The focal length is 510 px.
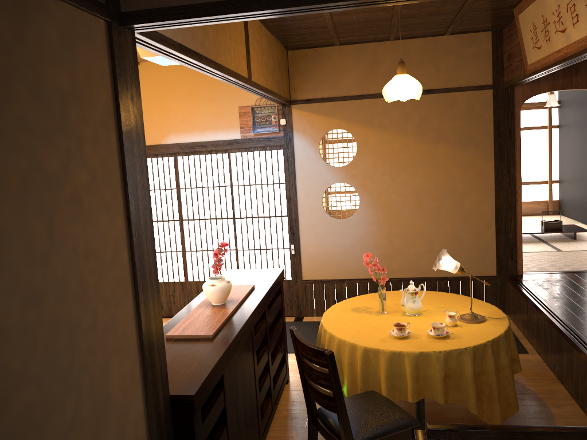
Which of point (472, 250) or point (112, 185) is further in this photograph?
point (472, 250)

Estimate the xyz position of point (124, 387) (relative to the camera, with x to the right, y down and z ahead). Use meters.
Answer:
(-0.59, 0.64, 1.78)

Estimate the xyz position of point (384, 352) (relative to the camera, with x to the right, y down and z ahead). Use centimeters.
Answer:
(56, 91, 312)

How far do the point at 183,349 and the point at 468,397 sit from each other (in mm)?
1739

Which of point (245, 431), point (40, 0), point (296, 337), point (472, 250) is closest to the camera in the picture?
point (40, 0)

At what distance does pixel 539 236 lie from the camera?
7458 mm

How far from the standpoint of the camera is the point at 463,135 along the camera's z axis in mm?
5426

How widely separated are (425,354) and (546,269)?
3.30 metres

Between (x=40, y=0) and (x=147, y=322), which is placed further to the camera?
(x=147, y=322)

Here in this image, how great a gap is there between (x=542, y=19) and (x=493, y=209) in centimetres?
221

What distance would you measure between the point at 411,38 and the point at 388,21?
0.87m

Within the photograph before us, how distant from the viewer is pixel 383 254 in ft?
18.7

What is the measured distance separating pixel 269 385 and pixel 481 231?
311 centimetres

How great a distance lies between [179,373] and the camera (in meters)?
2.32

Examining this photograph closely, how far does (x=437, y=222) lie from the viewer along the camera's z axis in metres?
5.58

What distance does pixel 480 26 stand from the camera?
504 cm

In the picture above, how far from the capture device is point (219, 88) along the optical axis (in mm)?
5774

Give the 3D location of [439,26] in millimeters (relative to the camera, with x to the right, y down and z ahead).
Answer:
(1427, -1741, 4950)

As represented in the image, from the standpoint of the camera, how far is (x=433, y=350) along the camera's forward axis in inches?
121

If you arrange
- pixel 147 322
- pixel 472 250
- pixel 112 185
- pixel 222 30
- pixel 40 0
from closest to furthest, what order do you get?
pixel 40 0
pixel 112 185
pixel 147 322
pixel 222 30
pixel 472 250

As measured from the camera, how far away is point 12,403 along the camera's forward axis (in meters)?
1.24

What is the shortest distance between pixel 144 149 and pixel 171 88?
411 cm

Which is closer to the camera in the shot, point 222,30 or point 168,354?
point 168,354
